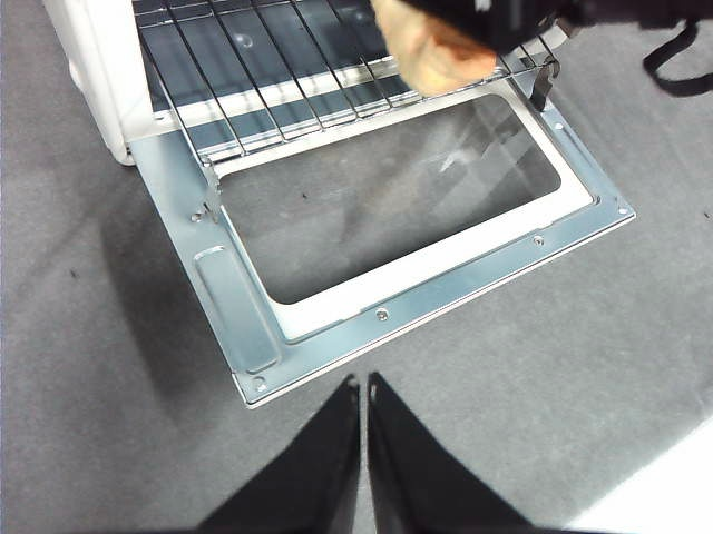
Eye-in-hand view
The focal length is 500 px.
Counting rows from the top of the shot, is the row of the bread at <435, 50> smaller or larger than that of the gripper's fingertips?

smaller

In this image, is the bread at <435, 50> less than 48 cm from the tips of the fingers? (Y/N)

Y

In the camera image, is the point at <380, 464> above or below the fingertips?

below

